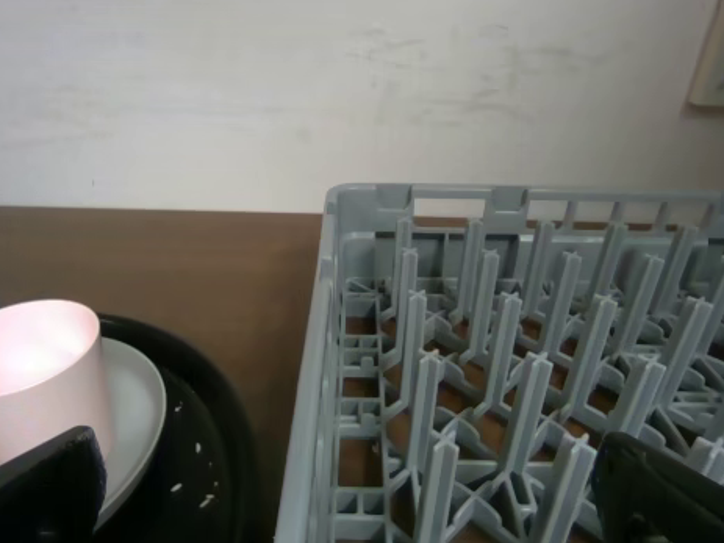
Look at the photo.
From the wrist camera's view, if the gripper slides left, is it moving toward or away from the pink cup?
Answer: toward
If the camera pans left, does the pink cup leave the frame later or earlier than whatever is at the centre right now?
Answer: later
